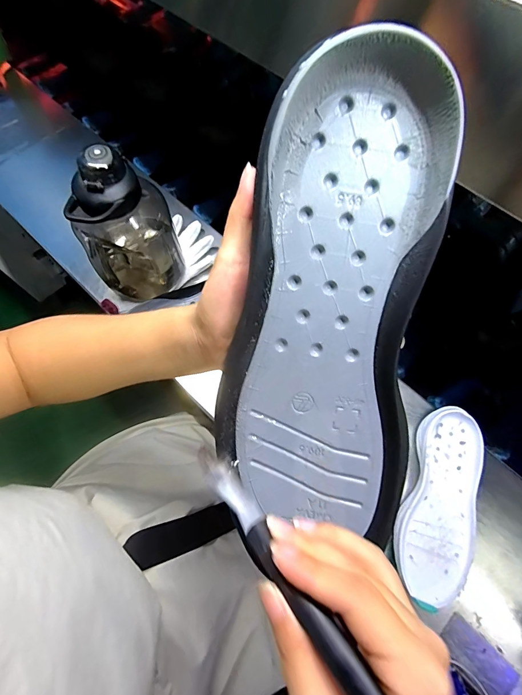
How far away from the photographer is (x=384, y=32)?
0.156 meters

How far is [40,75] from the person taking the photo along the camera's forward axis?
2.971 ft

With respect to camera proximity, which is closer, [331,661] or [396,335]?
[331,661]

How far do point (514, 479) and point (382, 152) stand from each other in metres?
0.500

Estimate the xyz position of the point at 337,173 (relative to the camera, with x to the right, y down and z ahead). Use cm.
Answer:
(4.2, -9.5, 19.0)

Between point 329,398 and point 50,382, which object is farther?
point 50,382

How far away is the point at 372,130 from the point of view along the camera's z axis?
7.35 inches

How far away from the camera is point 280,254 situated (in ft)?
0.653

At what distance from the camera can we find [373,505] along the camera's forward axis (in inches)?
8.73

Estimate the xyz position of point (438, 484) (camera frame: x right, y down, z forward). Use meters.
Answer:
(0.229, 0.177, 0.448)

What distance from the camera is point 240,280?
0.202m

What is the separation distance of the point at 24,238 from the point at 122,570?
3.388 feet

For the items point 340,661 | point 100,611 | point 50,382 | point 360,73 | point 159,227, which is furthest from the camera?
point 159,227

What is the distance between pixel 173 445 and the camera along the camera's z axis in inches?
18.74

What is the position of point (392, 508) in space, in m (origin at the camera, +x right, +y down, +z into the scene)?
(0.082, 0.101, 0.219)

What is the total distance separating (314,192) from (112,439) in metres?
0.450

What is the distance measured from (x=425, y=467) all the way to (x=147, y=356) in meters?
0.377

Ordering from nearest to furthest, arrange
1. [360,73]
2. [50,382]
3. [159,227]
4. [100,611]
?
[360,73]
[100,611]
[50,382]
[159,227]

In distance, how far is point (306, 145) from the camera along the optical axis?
18.7 centimetres

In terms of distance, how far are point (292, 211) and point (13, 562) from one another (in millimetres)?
232

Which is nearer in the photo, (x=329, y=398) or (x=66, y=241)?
(x=329, y=398)

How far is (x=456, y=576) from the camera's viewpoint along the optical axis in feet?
1.332

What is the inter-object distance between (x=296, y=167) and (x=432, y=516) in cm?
44.4
